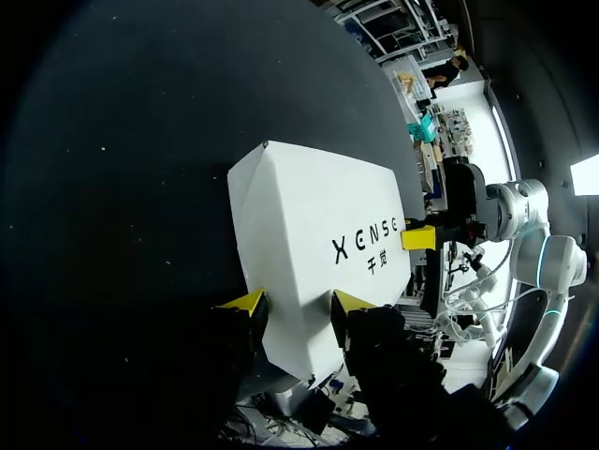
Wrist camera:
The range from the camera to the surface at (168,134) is 9 centimeters.
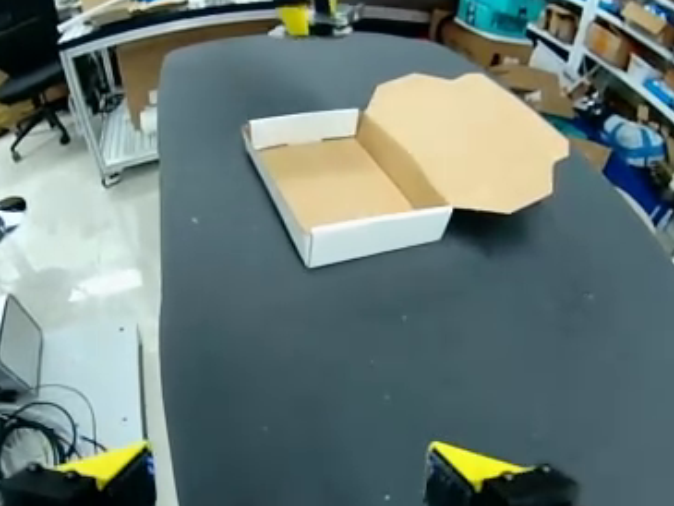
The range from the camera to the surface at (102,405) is 81 centimeters.
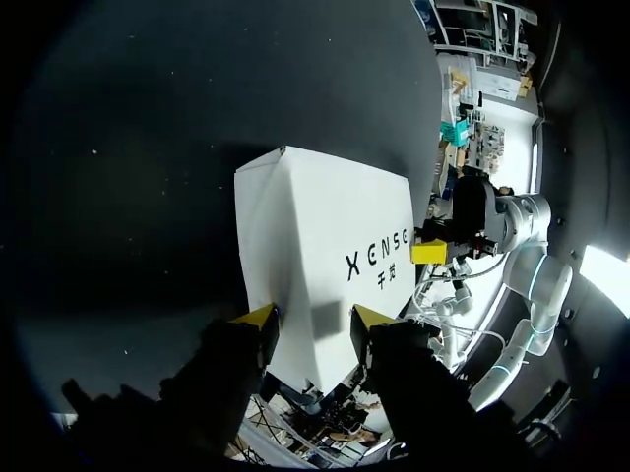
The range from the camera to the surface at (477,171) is 326 centimeters.
